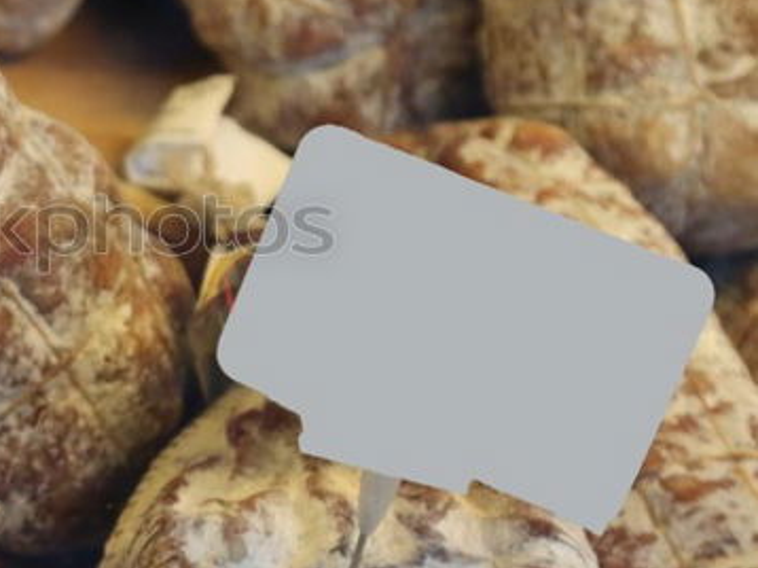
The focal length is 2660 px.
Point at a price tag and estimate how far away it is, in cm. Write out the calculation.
Position in the image: (464, 331)
Edges: (253, 263), (668, 399)
Apparent size = √((668 − 253)² + (399 − 263)²) = 437 px
Real size ≈ 9.9 cm
Distance = focal length × real size / apparent size = 2660 × 9.9 / 437 = 60.3 cm
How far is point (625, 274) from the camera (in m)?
0.597
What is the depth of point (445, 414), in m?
0.603
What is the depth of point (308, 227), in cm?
59.8
